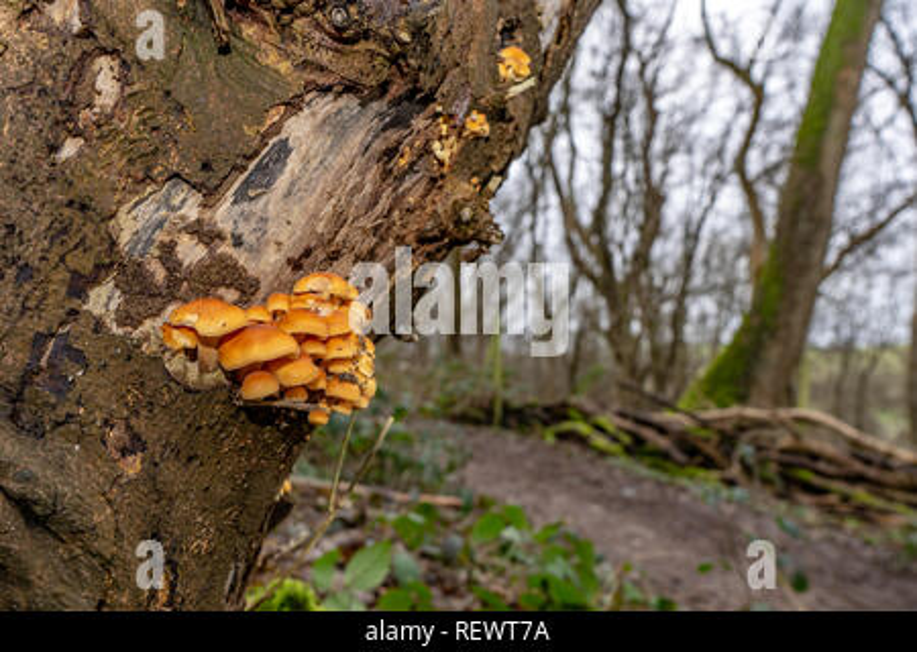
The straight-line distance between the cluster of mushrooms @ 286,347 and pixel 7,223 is 13.1 cm.
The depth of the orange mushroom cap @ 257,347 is 30.2 cm.
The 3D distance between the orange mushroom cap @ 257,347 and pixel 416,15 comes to 18.1 cm.
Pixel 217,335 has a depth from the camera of 29.5 cm.
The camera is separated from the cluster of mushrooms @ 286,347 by 31.0 cm.
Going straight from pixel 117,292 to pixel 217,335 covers 5.1 cm.
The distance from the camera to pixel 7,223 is 27.8 cm.
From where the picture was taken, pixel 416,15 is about 31.4 cm away.
